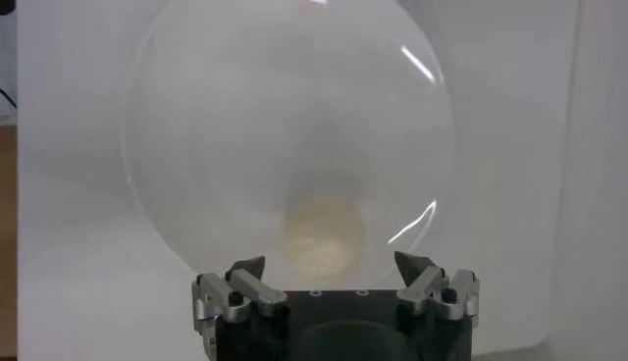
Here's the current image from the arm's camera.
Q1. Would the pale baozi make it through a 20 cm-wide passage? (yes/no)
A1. Yes

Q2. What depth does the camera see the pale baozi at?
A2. The estimated depth of the pale baozi from the camera is 33 cm.

